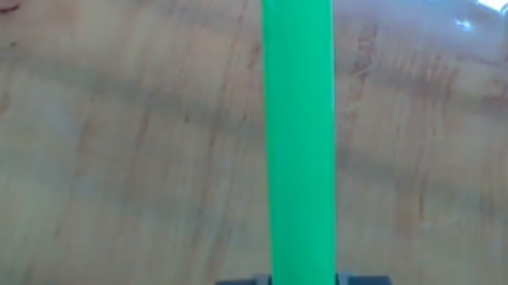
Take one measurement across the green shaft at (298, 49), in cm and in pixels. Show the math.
Actual span ≈ 1.1 cm
Edge pixels: (265, 51), (331, 48)
Apparent span = sqrt((331 - 265)^2 + (51 - 48)^2) = 66 px
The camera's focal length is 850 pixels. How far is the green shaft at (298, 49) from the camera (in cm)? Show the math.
Distance from the camera = focal length * actual span / apparent span = 850 * 1.1 / 66 = 14.2 cm
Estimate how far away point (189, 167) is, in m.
0.326
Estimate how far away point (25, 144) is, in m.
0.323
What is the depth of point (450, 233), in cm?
32.5
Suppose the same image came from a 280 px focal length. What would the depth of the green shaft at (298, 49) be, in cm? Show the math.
Distance from the camera = focal length * actual span / apparent span = 280 * 1.1 / 66 = 4.7 cm
